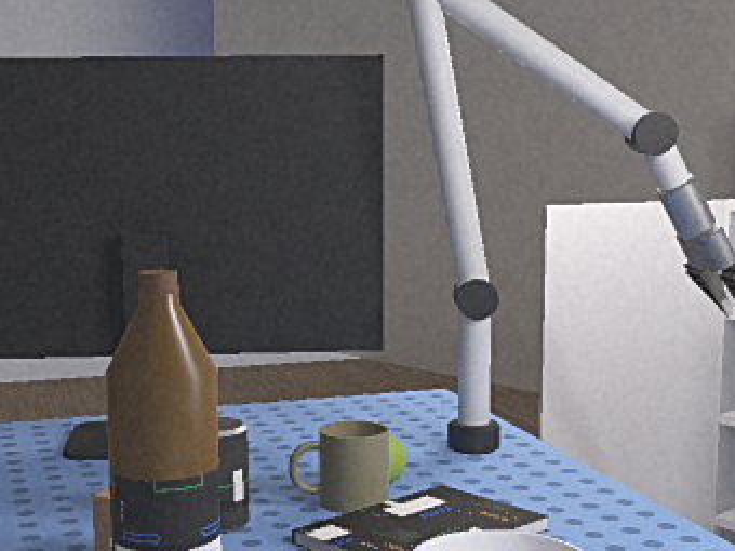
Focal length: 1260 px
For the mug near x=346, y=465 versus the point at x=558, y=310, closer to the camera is the mug near x=346, y=465.
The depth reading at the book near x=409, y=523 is 1.28 metres.
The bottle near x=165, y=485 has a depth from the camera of 0.96 metres.
